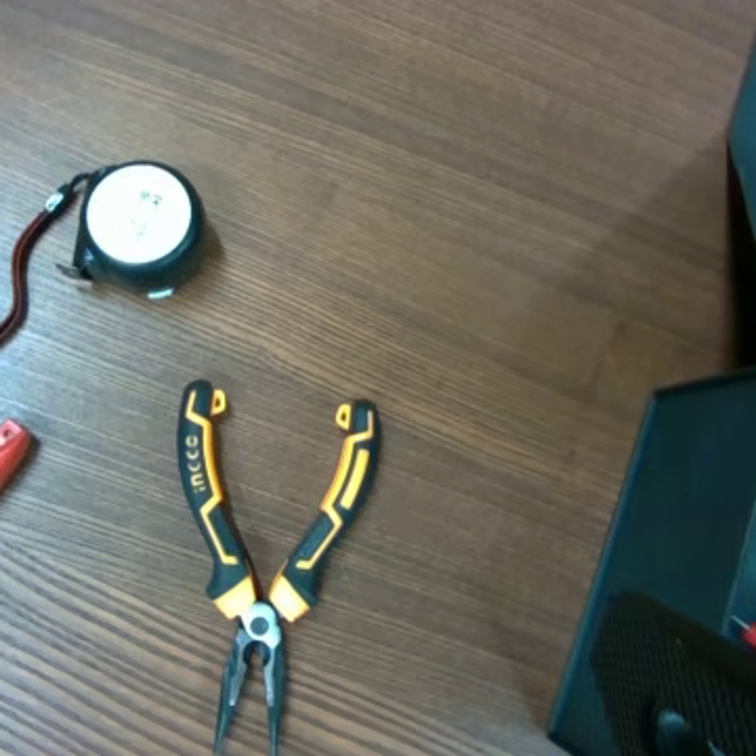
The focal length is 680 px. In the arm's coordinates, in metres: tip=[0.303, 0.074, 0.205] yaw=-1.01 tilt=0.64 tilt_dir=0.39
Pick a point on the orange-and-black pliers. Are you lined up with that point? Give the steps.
Orange-and-black pliers: at (232, 589)
Going straight down, the gripper lands at: (219, 541)
Offset right in the picture ≈ 0.006 m
Offset up in the picture ≈ -0.019 m
Picture right, in the arm's axes = (cos(yaw), sin(yaw)) = (cos(-1.01), sin(-1.01)) = (0.532, -0.847)
Picture up, in the arm's axes = (-sin(yaw), cos(yaw)) = (0.847, 0.532)
Move = offset right · picture right + offset up · picture up = 0.006 · (0.532, -0.847) + (-0.019) · (0.847, 0.532) = (-0.013, -0.015) m
New position = tip + move = (0.303, 0.074) + (-0.013, -0.015) = (0.290, 0.059) m
Distance to move = √((-0.013)² + (-0.015)²) = 0.01985 m
Lined up (within 0.02 m)? 0.01985 < 0.02, so yes
